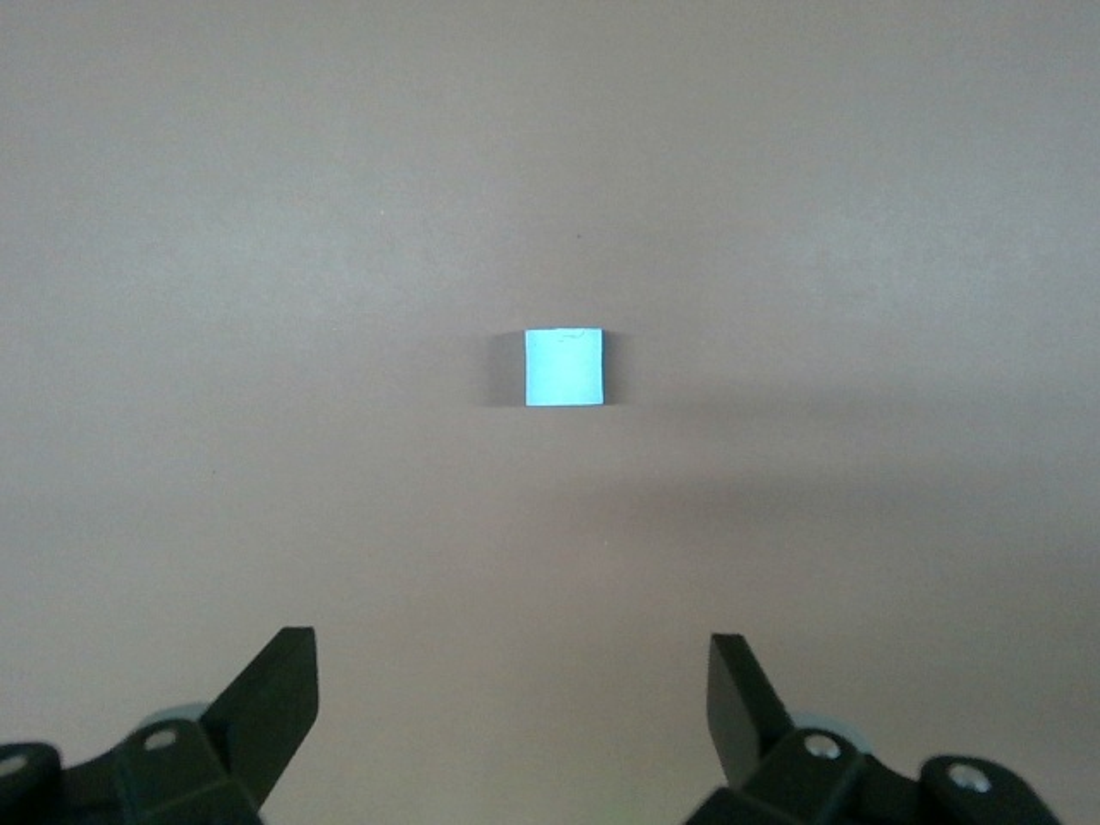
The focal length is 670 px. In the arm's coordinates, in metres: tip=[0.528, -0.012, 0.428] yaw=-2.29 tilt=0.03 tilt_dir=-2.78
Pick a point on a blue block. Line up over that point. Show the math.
Blue block: at (562, 356)
Going straight down, the gripper lands at: (531, 441)
Offset right in the picture: about 0.027 m
Offset up in the picture: about 0.074 m
Picture right, in the arm's axes = (cos(yaw), sin(yaw)) = (cos(-2.29), sin(-2.29)) = (-0.659, -0.752)
Picture up, in the arm's axes = (-sin(yaw), cos(yaw)) = (0.752, -0.659)
Move = offset right * picture right + offset up * picture up = 0.027 * (-0.659, -0.752) + 0.074 * (0.752, -0.659) = (0.038, -0.069) m
Goal = tip + move = (0.528, -0.012) + (0.038, -0.069) = (0.566, -0.081) m
Length of the move = sqrt(0.038^2 + (-0.069)^2) = 0.079 m
Already lined up (within 0.02 m)? 0.079 >= 0.02, so no
